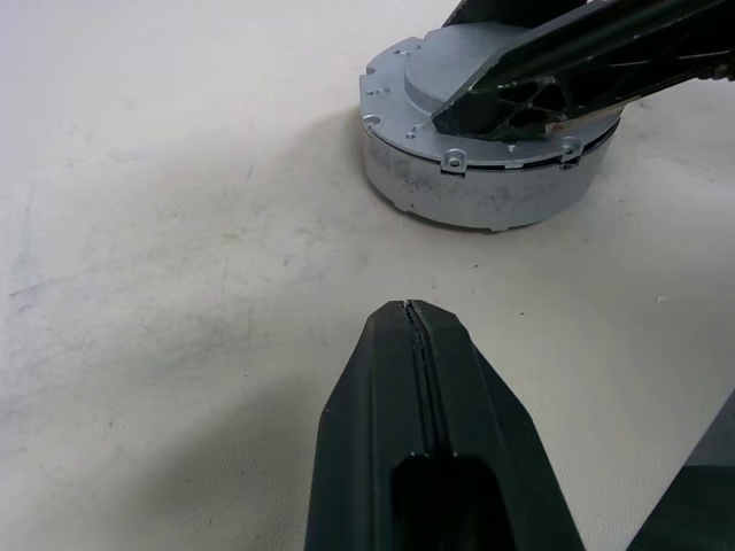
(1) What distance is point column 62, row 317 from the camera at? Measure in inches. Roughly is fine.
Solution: 5 in
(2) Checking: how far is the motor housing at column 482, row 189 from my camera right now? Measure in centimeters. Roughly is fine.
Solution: 14 cm
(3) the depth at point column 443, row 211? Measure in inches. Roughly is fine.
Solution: 6 in
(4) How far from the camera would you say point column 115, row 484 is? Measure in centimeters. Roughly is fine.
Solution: 10 cm
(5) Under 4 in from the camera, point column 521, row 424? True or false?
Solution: True
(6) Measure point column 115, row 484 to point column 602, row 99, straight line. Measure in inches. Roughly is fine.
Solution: 6 in
